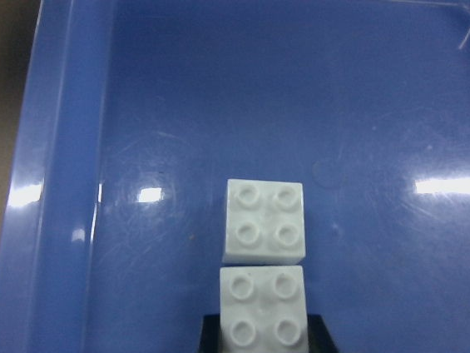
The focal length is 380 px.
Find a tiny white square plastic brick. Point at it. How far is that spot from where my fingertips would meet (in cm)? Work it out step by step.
Where the fingertips would meet: at (263, 341), depth ≈ 16.0 cm
Tiny white square plastic brick: at (264, 235), depth ≈ 15.4 cm
Ahead = object depth - fingertip depth = 15.4 - 16.0 = -0.6 cm
Right of the fingertips ≈ 0.0 cm
Down from the fingertips ≈ -4.5 cm
Straight-line distance = √(ahead² + right² + down²) = √((-0.6)² + 0.0² + (-4.5)²) = 4.5 cm
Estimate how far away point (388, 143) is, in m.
0.198
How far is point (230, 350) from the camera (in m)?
0.137
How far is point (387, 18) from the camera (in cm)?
22.9
